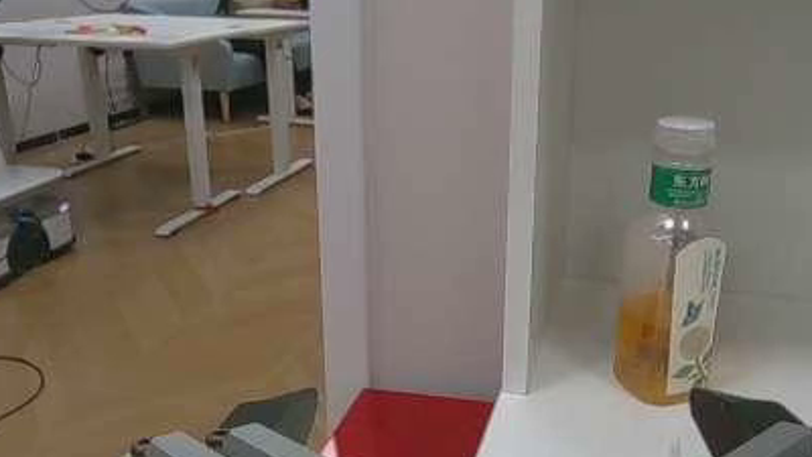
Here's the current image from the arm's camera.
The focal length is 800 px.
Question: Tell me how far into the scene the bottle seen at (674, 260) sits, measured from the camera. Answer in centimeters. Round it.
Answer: 53 cm.

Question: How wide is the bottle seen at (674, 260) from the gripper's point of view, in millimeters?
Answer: 66 mm.

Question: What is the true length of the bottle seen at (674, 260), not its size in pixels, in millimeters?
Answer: 204 mm.

